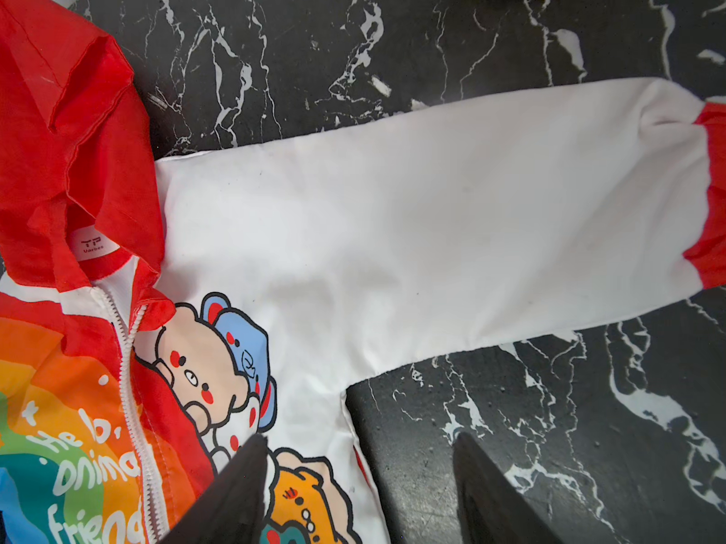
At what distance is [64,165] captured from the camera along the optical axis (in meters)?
0.265

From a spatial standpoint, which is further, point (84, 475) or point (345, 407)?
point (84, 475)

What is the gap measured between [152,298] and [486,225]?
241mm

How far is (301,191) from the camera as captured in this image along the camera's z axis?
0.699 ft

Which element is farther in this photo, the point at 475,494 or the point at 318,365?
the point at 318,365

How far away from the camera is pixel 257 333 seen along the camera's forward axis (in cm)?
21.9

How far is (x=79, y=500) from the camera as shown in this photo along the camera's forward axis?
0.277 m

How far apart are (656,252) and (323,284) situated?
0.612ft

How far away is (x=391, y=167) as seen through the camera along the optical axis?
199 millimetres

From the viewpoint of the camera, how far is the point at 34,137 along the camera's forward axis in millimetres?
265

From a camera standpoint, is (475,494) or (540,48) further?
(540,48)

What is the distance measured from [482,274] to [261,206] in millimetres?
156

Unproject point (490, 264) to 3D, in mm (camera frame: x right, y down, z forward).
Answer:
(76, -4, 183)

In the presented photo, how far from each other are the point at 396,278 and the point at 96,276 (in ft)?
0.884

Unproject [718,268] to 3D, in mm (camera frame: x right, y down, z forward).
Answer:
(174, -2, 149)

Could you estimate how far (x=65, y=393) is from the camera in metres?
0.275

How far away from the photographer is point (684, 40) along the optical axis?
0.162 meters

